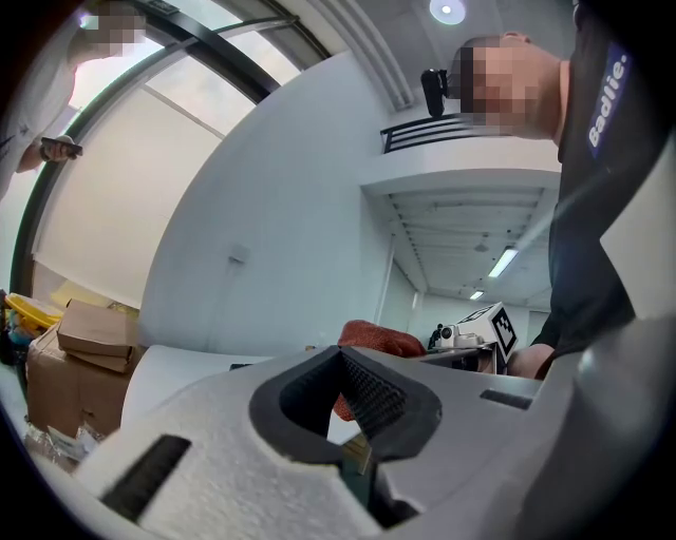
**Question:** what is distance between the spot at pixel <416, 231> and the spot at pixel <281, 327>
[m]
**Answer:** 2.48 m.

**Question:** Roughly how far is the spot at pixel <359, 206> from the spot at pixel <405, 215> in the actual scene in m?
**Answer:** 0.99 m.

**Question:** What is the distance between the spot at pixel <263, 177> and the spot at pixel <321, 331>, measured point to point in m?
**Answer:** 1.17 m.

